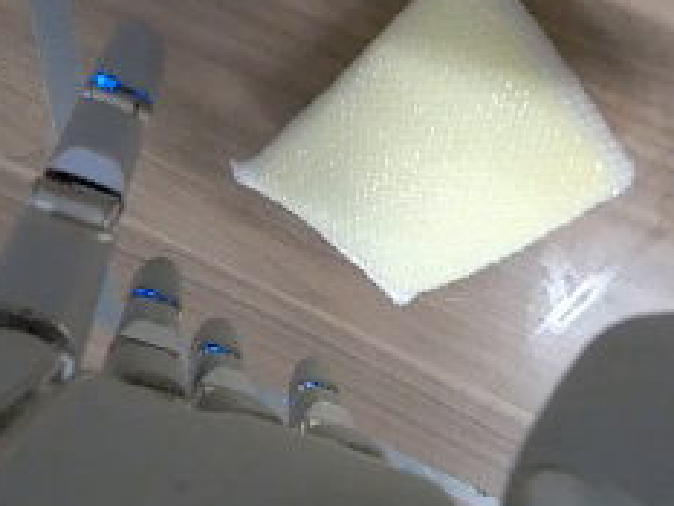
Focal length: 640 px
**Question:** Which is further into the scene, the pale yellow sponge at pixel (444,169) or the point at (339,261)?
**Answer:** The point at (339,261).

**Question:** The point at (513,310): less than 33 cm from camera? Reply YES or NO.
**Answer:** YES.

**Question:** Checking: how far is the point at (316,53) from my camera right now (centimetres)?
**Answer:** 19.8 cm.

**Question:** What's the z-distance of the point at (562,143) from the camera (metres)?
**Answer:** 0.168 m.

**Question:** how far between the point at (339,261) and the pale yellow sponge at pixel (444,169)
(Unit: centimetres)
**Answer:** 7.9 cm.

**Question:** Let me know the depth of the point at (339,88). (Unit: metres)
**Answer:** 0.189 m.

